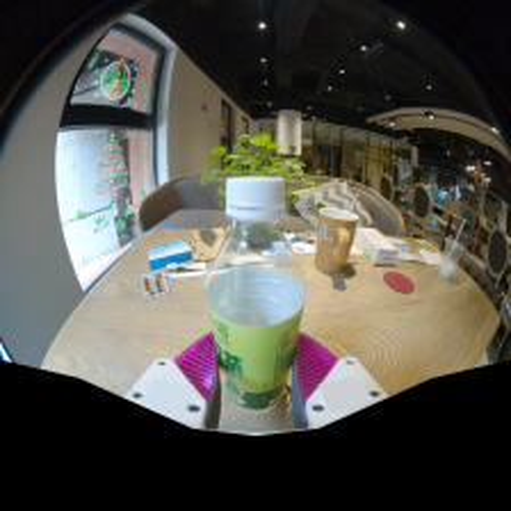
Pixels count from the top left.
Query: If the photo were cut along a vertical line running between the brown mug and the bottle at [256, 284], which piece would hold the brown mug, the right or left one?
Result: Right
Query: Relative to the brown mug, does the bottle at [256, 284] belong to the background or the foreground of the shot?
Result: The foreground
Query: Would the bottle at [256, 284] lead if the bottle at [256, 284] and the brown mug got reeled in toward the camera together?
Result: Yes
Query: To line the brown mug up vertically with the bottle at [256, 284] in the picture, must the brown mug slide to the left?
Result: Yes
